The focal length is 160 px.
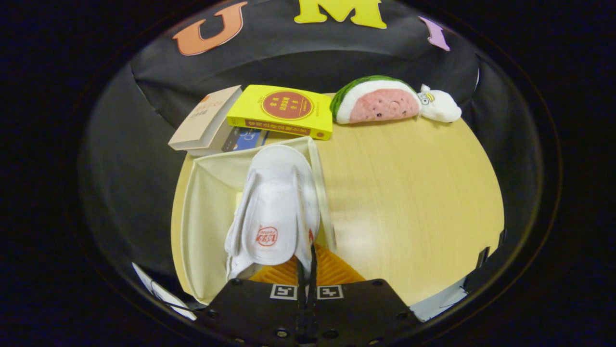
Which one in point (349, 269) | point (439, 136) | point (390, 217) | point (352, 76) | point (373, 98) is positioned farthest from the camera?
point (352, 76)

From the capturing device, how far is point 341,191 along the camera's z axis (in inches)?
12.63

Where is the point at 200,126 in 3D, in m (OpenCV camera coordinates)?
(-0.299, -0.151, 0.311)

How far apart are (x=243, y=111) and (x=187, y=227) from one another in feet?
1.039

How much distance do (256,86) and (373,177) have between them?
0.450 metres

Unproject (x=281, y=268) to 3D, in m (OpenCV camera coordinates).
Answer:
(-0.023, 0.079, 0.095)

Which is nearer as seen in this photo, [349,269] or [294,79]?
[349,269]

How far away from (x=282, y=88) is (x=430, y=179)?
50.8 cm

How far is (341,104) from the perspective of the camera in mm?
351

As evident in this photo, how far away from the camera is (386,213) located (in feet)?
0.940

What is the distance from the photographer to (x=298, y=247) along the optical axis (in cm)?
10.9

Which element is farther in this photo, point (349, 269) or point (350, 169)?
point (350, 169)

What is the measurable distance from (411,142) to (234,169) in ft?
1.466

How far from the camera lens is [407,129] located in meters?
0.396

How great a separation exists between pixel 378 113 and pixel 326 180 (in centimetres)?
24.8

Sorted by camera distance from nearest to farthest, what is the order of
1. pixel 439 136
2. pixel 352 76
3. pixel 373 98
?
pixel 373 98 → pixel 439 136 → pixel 352 76

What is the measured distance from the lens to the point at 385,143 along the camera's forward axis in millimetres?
376

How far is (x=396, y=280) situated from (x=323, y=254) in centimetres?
25.5

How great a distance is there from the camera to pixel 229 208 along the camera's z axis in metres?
0.279

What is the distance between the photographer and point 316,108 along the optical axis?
0.380m

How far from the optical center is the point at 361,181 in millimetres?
327

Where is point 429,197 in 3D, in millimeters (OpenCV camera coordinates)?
(276, 58, 289)

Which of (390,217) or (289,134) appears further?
(289,134)
